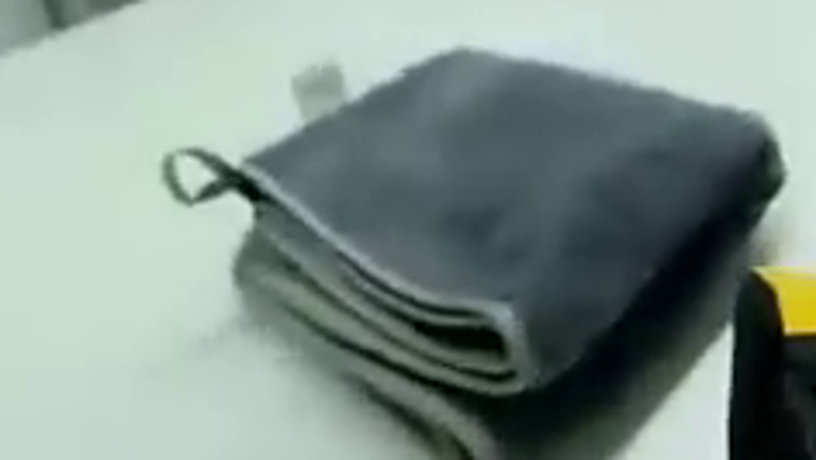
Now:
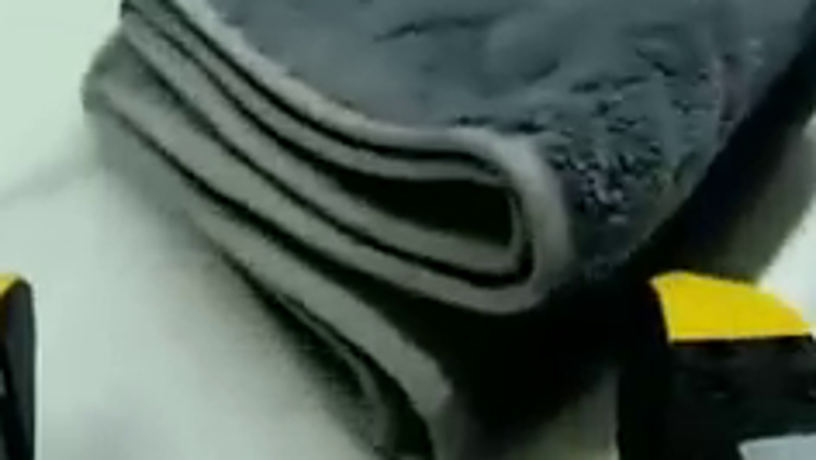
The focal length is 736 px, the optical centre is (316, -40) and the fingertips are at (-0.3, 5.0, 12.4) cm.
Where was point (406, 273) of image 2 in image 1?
[454, 377]
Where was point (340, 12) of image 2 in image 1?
[405, 206]
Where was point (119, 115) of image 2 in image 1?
[264, 288]
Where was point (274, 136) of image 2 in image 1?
[372, 300]
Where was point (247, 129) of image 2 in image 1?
[354, 296]
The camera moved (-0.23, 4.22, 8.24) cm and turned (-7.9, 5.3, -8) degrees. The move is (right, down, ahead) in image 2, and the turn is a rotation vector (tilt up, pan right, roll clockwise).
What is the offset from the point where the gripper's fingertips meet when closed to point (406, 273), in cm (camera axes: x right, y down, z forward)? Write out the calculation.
Same point in image 1: (454, 377)
Lens distortion: too large to triangulate
Depth ≈ 11.0 cm
Right of the camera ≈ 1.4 cm
Down from the camera ≈ 5.0 cm
From the fingertips = (right, down, depth) − fingertips = (1.4, 5.0, 11.0) − (-0.3, 5.0, 12.4) = (1.7, 0.0, -1.4) cm
If I closed now, would that point be between the fingertips? yes
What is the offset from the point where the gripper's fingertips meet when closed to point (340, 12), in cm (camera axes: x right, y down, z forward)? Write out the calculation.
Same point in image 1: (405, 206)
Lens distortion: too large to triangulate
Depth ≈ 15.9 cm
Right of the camera = (x − centre x) × depth ÷ focal length = (340 − 316) × 15.9 ÷ 736 = 0.5 cm
Down from the camera = (y − centre y) × depth ÷ focal length = (12 − (-40)) × 15.9 ÷ 736 = 1.1 cm
From the fingertips = (right, down, depth) − fingertips = (0.5, 1.1, 15.9) − (-0.3, 5.0, 12.4) = (0.8, -3.9, 3.5) cm
If I closed now, would that point be between the fingertips? no
